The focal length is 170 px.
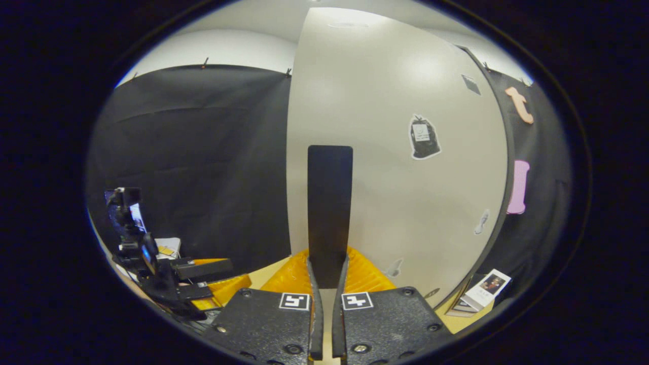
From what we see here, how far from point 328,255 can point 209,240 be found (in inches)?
18.92

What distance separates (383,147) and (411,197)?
0.190 ft

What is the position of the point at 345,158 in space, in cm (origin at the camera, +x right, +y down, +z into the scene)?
(1.3, -2.1, 10.6)

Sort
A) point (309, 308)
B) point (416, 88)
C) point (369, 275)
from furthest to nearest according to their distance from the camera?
point (416, 88), point (369, 275), point (309, 308)

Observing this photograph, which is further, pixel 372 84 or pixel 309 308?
pixel 372 84

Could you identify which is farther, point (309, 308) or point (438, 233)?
point (438, 233)

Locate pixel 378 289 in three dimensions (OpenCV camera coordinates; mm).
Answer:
(30, 67, 72)

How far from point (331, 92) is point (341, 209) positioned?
13.3 cm

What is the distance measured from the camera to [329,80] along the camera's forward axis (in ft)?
0.469

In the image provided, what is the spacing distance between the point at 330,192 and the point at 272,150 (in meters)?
0.506

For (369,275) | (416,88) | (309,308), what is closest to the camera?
(309,308)

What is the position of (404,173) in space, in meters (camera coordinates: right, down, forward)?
(0.071, -0.014, 0.135)

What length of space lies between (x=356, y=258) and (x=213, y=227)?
0.482 meters

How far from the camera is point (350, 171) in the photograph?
0.353 ft

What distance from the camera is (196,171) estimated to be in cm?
36.5

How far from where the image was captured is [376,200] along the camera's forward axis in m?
0.142

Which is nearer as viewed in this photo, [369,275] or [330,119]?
[369,275]

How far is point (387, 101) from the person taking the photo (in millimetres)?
134

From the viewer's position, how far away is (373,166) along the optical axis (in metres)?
0.141

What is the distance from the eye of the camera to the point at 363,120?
140 millimetres

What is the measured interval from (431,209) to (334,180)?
4.01 inches

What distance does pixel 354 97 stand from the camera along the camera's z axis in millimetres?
140

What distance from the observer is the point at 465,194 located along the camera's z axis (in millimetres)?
119
